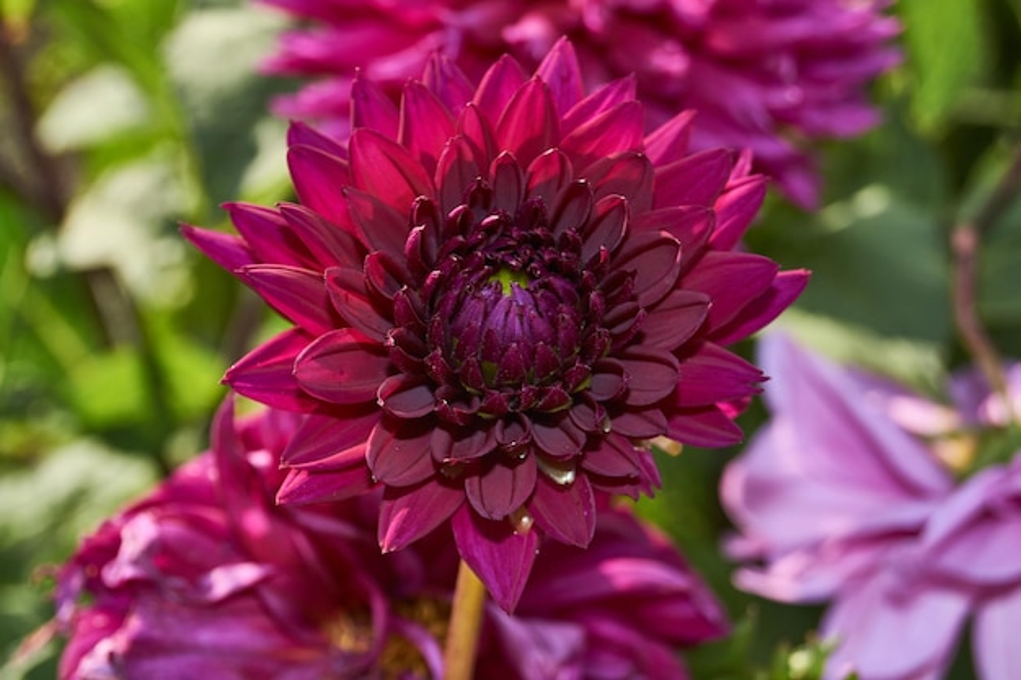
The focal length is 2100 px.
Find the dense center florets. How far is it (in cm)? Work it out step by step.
Location: (508, 309)
Edge pixels: (485, 181), (517, 413)
Span in the image = √((517 − 485)² + (413 − 181)²) = 234 px
Real span ≈ 4.0 cm
Distance = focal length × real span / span in the image = 2100 × 4.0 / 234 = 35.9 cm
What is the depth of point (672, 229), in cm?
36.2
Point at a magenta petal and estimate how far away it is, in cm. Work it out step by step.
Location: (496, 555)
Edge pixels: (460, 509), (522, 589)
Span in the image = √((522 − 460)² + (589 − 509)²) = 101 px
Real span ≈ 1.7 cm
Distance = focal length × real span / span in the image = 2100 × 1.7 / 101 = 35.3 cm
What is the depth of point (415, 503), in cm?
35.6
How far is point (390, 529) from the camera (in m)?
0.351
